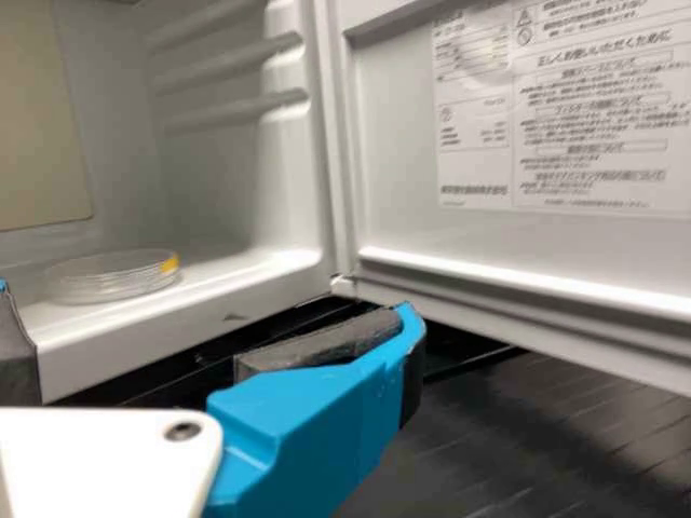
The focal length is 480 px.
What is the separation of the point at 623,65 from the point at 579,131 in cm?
3.4

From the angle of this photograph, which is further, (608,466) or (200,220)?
(200,220)

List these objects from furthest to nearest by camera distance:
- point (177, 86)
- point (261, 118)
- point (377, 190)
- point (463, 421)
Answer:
point (177, 86) → point (261, 118) → point (377, 190) → point (463, 421)

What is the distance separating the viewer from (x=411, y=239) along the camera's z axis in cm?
35.4

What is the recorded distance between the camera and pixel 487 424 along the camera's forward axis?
0.283 meters

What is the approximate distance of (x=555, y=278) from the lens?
10.45 inches

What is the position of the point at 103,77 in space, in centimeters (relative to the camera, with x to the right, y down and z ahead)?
(-26.0, -19.4, 53.0)

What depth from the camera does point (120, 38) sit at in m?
0.539

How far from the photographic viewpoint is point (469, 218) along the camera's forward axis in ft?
1.007

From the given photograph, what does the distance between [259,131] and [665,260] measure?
1.127 ft

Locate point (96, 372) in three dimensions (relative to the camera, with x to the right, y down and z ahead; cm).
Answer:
(-14.7, 7.0, 29.1)

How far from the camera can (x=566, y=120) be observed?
9.57 inches

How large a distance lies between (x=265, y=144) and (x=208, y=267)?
0.409 ft

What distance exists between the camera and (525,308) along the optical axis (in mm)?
284

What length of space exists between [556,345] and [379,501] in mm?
130

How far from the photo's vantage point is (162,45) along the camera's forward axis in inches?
20.90

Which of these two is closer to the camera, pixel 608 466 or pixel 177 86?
pixel 608 466

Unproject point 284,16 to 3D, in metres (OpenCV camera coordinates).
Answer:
(-0.048, -0.199, 0.406)

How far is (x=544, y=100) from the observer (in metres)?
0.250

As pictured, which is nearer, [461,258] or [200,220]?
[461,258]

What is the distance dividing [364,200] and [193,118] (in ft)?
0.798

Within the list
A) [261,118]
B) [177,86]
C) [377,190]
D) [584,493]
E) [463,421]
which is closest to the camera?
[584,493]

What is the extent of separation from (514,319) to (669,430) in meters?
0.096
